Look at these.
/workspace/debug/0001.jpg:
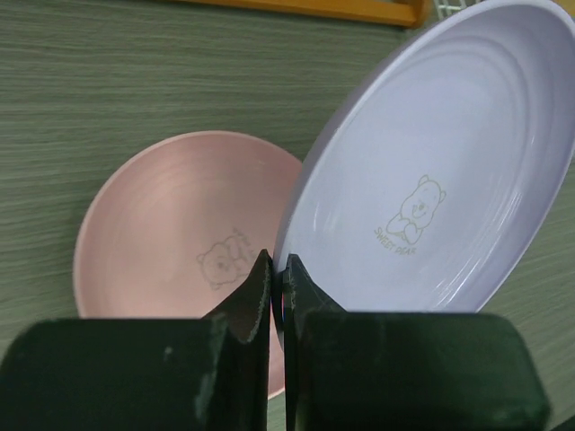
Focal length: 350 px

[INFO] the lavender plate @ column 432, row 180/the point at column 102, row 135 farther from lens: point at column 102, row 135
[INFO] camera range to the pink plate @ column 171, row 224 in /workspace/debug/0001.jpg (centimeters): 26
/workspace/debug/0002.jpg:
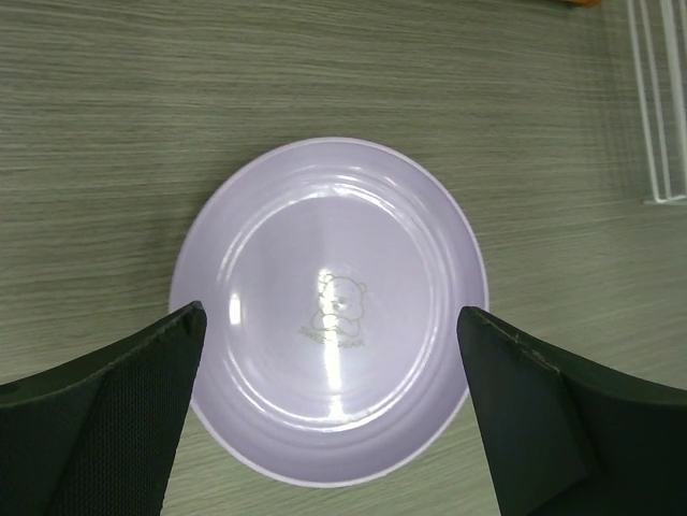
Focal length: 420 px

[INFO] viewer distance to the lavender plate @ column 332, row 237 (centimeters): 27
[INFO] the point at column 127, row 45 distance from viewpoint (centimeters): 23
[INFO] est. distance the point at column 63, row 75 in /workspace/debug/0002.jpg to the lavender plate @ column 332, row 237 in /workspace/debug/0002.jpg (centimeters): 17
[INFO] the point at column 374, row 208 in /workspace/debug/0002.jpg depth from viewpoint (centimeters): 27
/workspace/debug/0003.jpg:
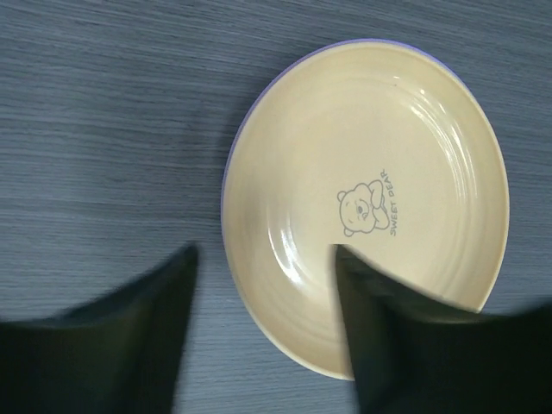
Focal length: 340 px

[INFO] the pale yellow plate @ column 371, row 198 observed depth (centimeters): 22
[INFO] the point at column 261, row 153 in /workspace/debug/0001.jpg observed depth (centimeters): 28
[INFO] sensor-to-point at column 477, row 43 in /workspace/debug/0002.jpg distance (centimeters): 33
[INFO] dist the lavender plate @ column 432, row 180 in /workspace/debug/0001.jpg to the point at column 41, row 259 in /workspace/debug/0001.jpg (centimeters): 25
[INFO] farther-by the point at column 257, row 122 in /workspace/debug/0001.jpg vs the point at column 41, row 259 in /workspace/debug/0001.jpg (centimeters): 8
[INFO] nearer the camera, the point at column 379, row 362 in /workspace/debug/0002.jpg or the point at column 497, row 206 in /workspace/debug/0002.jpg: point at column 379, row 362 in /workspace/debug/0002.jpg
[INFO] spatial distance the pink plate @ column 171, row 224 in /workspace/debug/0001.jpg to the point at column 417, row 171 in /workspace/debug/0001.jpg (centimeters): 18
